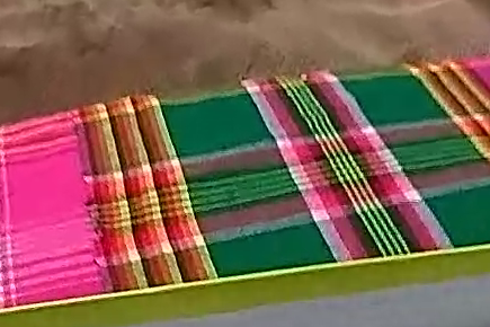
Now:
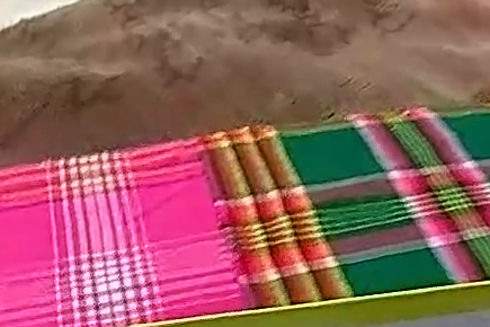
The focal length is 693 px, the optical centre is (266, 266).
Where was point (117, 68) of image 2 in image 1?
[28, 40]
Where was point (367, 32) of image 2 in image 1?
out of view
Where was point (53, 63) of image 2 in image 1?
out of view
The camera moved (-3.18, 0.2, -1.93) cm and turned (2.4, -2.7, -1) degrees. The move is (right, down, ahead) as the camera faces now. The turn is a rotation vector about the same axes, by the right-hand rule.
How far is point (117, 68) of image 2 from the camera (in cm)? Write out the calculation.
Match in image 1: (28, 40)
Lens distortion: too large to triangulate
Estimated depth ≈ 44.7 cm
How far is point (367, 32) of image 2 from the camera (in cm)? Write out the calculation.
Match in image 1: out of view, so can't triangulate
Estimated depth ≈ 51.2 cm
